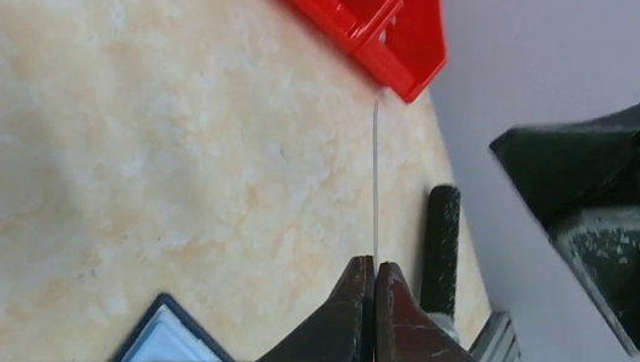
Does the point at [157, 332] or the card @ [375, 176] sit farther from the camera?

The card @ [375, 176] is further away.

Estimate the real-world distance between the card @ [375, 176] and the point at [159, 124]. Give it in cm.

I'd say 27.0 centimeters.

What depth would a depth sensor at the camera report for the point at [27, 316]? Give it in cm.

Estimated at 25.9 centimeters.

How far is the point at [529, 72] beyond the point at [202, 155] as seen from the camera? Give it in cm.

Around 35.4 centimeters, I think.

